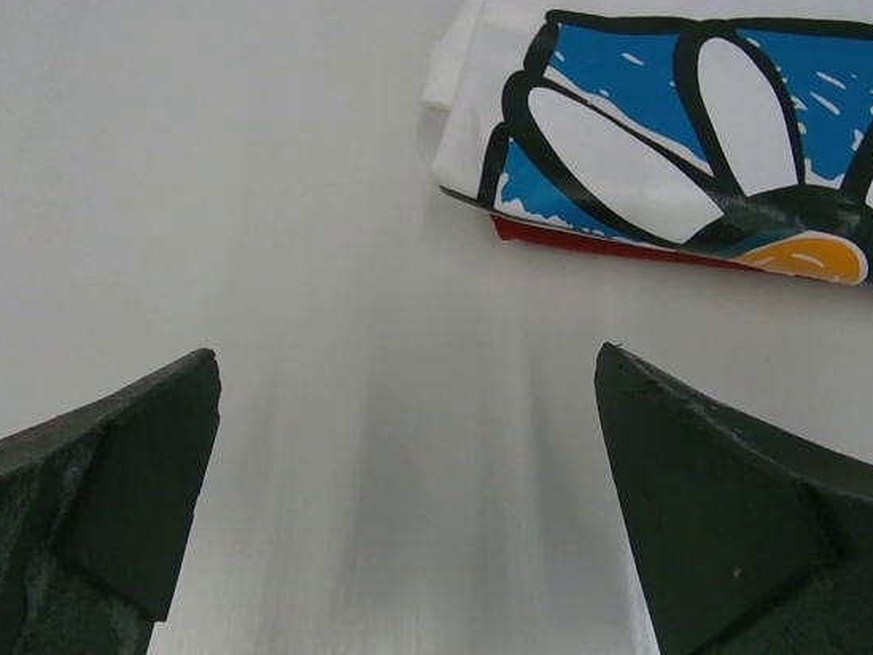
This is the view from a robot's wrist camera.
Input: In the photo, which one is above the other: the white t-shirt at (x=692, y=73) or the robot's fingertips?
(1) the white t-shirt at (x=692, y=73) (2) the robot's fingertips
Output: (1)
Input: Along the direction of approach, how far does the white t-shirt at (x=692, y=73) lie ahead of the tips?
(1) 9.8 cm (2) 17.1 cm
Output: (1)
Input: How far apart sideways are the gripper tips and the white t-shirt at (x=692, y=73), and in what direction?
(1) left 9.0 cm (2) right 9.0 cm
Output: (2)
